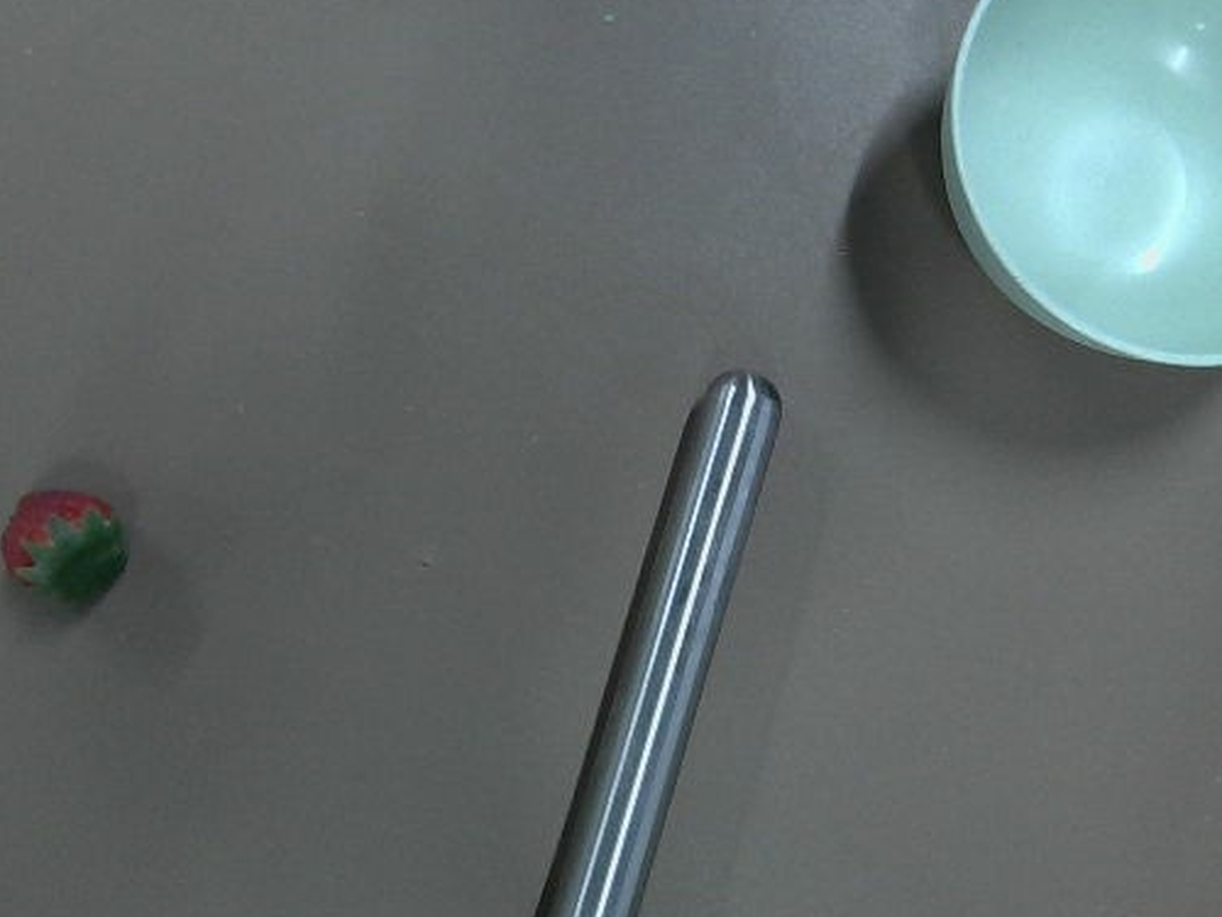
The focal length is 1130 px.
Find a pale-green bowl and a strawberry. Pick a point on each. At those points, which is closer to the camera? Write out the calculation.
Pale-green bowl: at (1174, 103), depth ~ 35.1 cm
Strawberry: at (62, 544), depth ~ 31.5 cm
Depths: 31.5 < 35.1
Answer: strawberry
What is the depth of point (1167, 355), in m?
0.305
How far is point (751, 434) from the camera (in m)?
0.333
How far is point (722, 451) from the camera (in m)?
0.333
